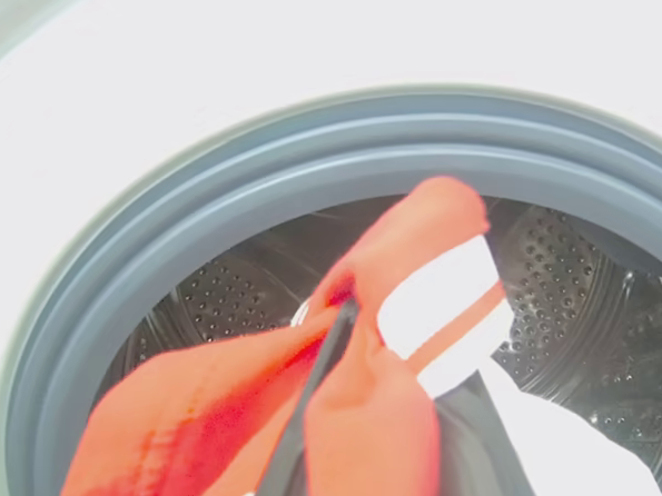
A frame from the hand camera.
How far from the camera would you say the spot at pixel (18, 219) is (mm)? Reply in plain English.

Measured from the camera, the spot at pixel (18, 219) is 199 millimetres away.

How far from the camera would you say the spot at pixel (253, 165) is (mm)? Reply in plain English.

Measured from the camera, the spot at pixel (253, 165) is 185 millimetres away.

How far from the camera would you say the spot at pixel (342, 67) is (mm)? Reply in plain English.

Measured from the camera, the spot at pixel (342, 67) is 175 millimetres away.

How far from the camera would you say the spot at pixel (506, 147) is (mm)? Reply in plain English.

Measured from the camera, the spot at pixel (506, 147) is 175 millimetres away.

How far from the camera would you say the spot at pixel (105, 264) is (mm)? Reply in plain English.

Measured from the camera, the spot at pixel (105, 264) is 199 millimetres away.

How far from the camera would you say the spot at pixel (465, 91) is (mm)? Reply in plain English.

Measured from the camera, the spot at pixel (465, 91) is 174 millimetres away.

